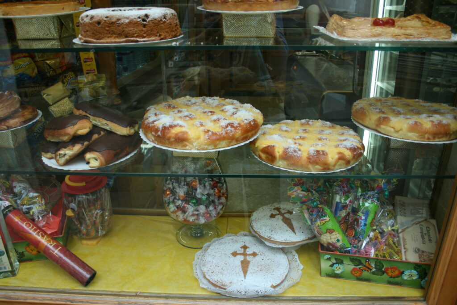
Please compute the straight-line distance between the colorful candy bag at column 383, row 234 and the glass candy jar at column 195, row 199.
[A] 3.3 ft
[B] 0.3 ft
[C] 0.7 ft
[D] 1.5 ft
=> [D] 1.5 ft
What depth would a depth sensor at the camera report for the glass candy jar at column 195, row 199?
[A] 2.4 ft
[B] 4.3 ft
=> [B] 4.3 ft
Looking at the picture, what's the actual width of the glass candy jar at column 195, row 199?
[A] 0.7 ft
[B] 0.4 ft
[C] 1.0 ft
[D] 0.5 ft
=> [D] 0.5 ft
